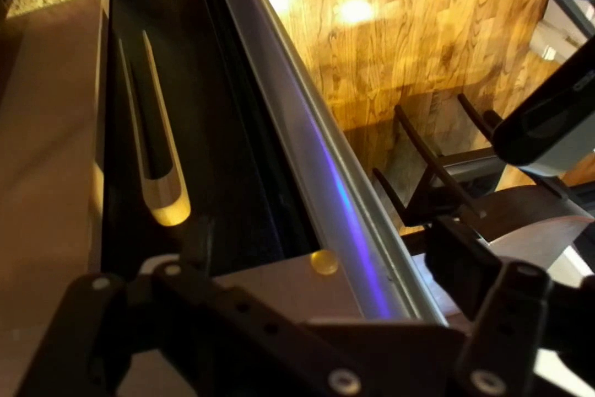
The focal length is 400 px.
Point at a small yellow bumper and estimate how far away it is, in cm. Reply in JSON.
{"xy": [324, 262], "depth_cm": 17.3}
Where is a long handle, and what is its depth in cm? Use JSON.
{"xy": [171, 204], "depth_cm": 24.5}
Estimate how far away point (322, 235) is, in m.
0.238
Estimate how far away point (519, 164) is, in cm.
20.8
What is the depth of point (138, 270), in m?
0.240
